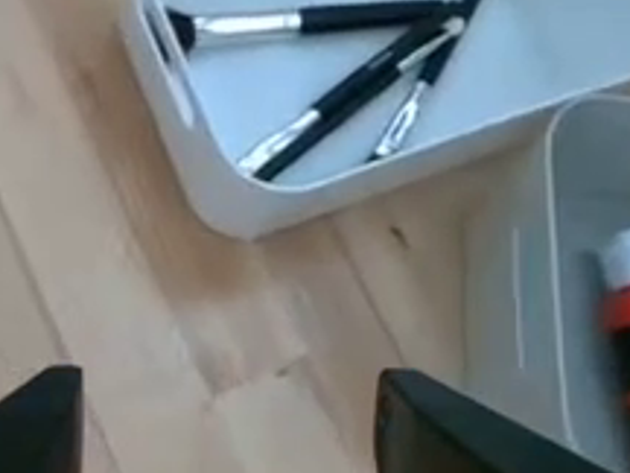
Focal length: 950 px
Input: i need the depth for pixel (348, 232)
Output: approx. 40.3 centimetres
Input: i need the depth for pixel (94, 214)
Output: approx. 37.3 centimetres
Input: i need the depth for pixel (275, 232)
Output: approx. 39.3 centimetres
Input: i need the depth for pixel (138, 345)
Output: approx. 36.2 centimetres
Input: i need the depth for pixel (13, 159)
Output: approx. 36.9 centimetres
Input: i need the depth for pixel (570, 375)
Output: approx. 40.8 centimetres
